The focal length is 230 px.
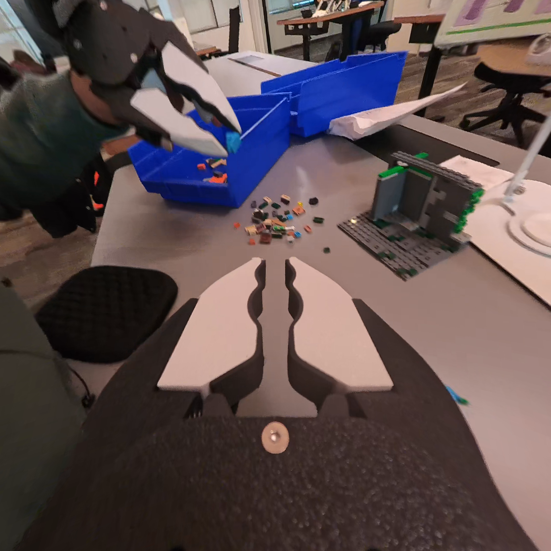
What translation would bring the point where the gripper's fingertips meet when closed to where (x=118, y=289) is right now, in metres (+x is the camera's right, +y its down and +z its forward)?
(-0.205, 0.027, 0.157)

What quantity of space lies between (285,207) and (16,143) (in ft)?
1.125

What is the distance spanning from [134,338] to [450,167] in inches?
21.19

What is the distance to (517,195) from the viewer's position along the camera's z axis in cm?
32.0

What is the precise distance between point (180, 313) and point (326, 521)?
2.81 inches

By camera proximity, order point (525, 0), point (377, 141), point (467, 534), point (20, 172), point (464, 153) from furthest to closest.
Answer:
point (377, 141), point (464, 153), point (20, 172), point (525, 0), point (467, 534)

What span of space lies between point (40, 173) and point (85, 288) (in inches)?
6.08

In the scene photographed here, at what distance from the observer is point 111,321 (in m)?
0.268

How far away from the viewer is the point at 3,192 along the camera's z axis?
11.68 inches

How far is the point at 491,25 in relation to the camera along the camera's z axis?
0.743 ft

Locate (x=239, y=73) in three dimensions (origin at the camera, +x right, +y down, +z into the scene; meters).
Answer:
(-0.157, -0.880, 1.006)

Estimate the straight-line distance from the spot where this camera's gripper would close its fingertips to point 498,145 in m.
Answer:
0.547

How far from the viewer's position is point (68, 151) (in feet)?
0.929

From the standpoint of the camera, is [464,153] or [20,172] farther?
[464,153]

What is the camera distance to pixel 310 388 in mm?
71

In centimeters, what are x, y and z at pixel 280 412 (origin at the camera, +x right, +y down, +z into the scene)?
(0.4, 11.9, 20.1)

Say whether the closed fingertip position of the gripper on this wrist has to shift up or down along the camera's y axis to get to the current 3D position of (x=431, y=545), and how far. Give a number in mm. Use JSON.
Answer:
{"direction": "down", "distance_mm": 52}

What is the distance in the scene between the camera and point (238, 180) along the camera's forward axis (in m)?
0.388

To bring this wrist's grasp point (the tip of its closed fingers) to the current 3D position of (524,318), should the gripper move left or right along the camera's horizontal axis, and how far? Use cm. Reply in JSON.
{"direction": "right", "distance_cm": 23.6}

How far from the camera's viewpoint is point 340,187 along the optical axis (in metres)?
0.413

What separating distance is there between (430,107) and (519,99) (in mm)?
979

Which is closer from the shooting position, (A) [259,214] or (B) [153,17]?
(B) [153,17]

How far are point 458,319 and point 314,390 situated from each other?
23.2cm

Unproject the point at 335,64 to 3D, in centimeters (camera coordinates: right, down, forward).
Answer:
(17.1, -59.7, 65.3)

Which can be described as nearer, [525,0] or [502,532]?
[502,532]

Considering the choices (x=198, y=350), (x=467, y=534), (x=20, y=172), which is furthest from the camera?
(x=20, y=172)

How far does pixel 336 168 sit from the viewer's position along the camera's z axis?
0.461 meters
